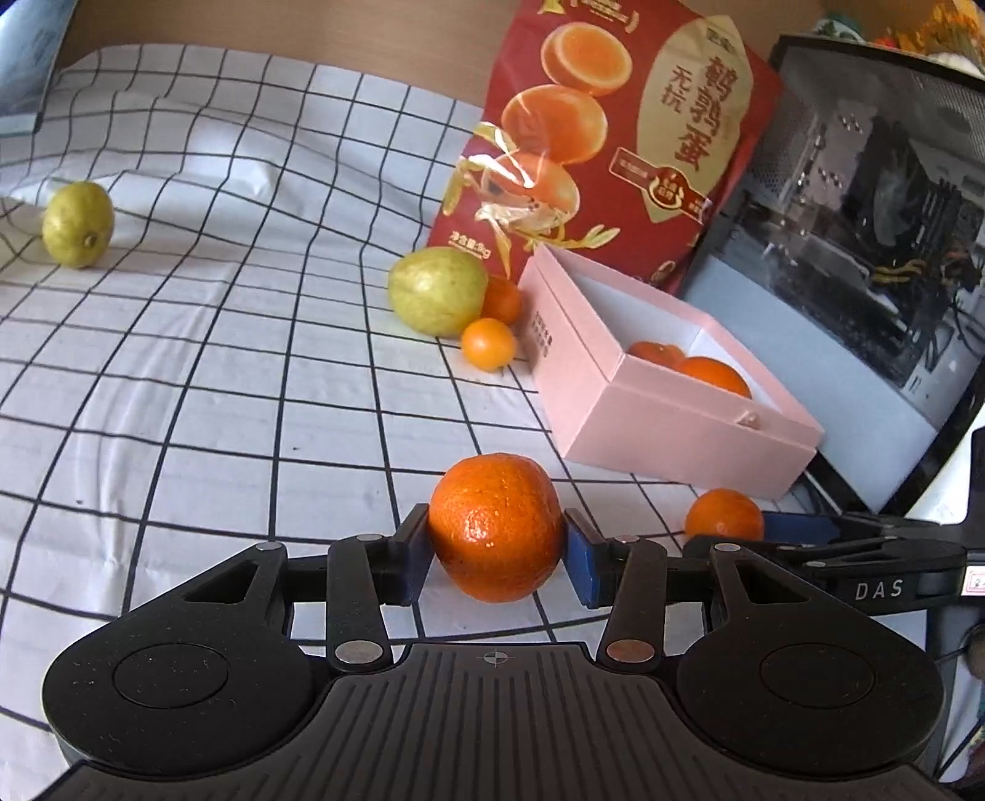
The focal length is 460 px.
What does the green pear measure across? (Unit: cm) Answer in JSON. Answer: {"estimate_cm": 6}
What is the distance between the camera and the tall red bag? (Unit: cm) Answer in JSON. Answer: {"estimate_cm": 34}
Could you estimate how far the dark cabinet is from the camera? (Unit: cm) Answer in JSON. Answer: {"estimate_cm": 30}
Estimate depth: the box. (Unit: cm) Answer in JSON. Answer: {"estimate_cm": 24}
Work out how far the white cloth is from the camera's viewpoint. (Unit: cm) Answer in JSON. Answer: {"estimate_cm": 19}
